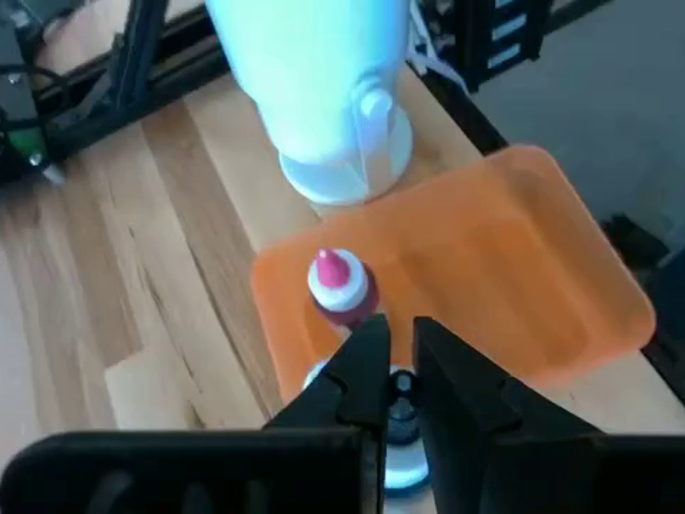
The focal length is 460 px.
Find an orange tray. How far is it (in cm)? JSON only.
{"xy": [534, 271], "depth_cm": 29.8}
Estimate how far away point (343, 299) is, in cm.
21.5
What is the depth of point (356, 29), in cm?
20.7
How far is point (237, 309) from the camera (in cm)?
32.1
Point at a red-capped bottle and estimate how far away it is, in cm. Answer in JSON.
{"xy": [340, 280], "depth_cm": 20.9}
